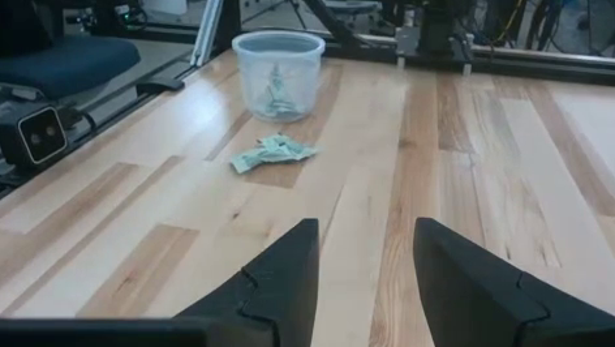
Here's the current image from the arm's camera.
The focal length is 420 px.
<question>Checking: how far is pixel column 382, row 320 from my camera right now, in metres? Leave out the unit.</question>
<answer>0.257</answer>
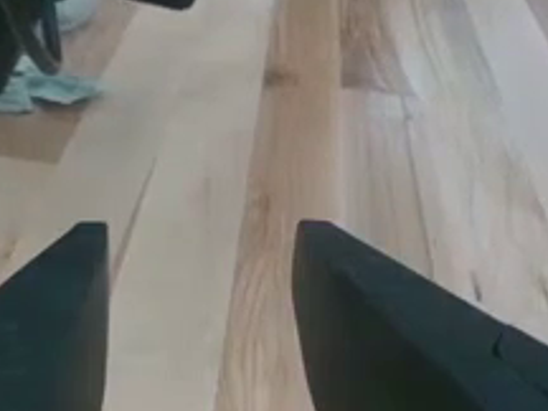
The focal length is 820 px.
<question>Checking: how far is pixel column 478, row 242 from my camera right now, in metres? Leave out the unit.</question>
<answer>0.364</answer>
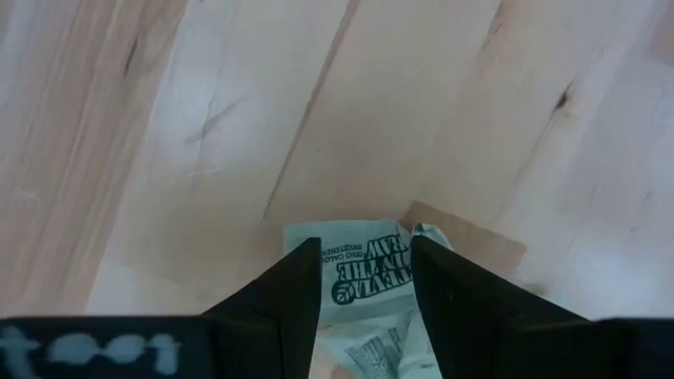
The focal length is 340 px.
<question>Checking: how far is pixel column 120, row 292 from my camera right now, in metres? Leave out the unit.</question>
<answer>0.114</answer>
